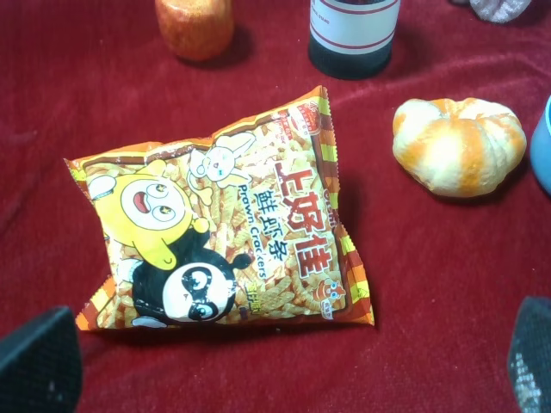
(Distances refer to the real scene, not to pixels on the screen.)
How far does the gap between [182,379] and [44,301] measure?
11.9cm

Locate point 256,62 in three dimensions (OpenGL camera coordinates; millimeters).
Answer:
(-24, 144, -513)

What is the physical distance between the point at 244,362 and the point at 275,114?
0.17 m

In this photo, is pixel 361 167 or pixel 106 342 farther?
pixel 361 167

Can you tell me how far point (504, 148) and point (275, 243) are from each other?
19.9 centimetres

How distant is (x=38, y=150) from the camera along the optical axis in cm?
45.7

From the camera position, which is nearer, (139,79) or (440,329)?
(440,329)

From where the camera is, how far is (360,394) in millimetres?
348

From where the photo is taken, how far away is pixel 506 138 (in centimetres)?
40.7

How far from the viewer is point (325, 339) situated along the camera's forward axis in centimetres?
36.7

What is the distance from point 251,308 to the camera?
337 millimetres

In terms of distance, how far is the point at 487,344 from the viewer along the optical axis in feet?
1.20

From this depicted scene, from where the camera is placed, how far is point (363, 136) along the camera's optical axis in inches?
18.24

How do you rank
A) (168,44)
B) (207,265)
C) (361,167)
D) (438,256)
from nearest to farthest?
(207,265) → (438,256) → (361,167) → (168,44)

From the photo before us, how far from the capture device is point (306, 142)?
35.4cm

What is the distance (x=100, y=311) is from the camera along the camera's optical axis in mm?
351

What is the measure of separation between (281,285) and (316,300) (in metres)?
0.03

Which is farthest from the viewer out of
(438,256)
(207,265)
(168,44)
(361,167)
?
(168,44)

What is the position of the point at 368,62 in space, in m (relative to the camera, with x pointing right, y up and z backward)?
(0.080, 0.136, -0.485)

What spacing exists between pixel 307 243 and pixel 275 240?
0.02 meters

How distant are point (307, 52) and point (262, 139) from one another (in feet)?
0.65

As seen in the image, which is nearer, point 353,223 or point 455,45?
point 353,223

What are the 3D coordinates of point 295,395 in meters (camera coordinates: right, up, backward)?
(0.010, -0.123, -0.348)
